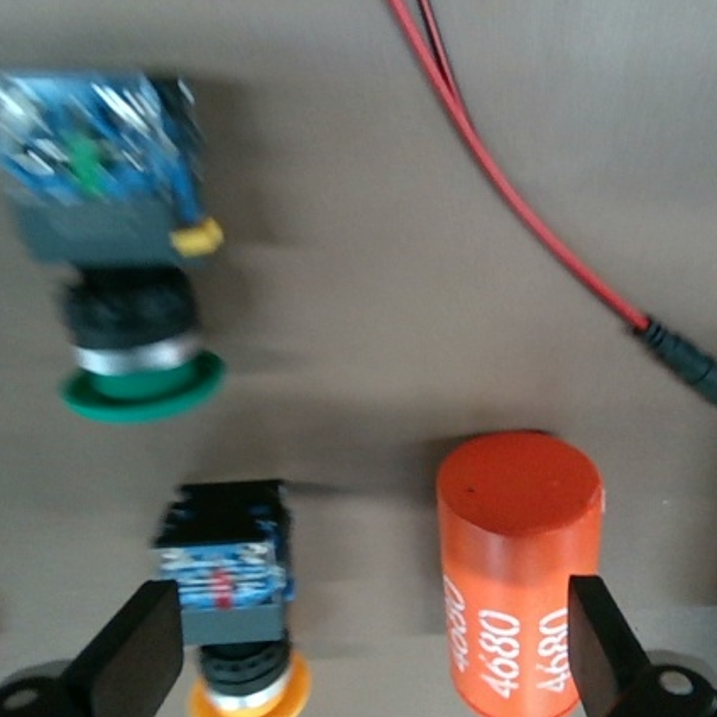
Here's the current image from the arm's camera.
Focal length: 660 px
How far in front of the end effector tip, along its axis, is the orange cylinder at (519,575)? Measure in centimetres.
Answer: 0.8 cm
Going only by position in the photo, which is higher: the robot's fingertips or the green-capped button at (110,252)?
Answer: the green-capped button at (110,252)
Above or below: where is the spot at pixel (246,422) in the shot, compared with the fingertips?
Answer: above
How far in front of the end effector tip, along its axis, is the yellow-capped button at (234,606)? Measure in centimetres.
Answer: 2.4 cm
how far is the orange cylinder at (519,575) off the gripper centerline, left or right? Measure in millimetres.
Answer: right: 37 mm
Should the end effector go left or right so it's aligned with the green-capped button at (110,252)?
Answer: left
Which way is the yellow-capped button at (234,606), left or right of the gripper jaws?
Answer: left
